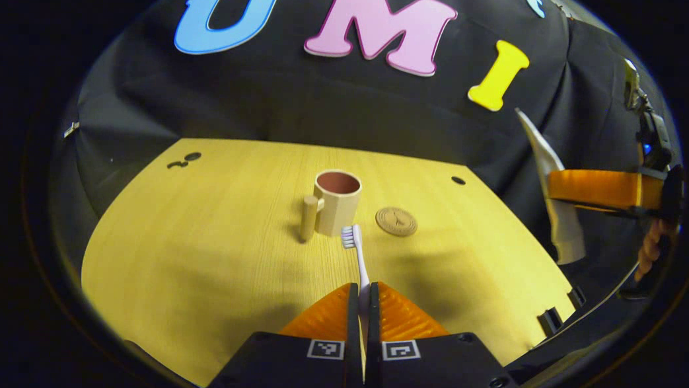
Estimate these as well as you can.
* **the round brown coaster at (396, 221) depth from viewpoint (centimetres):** 40.4
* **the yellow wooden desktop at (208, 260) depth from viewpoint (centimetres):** 25.2
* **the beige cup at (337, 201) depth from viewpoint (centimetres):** 29.7
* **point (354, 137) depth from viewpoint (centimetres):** 62.1
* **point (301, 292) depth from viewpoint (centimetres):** 24.9
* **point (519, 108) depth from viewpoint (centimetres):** 51.9
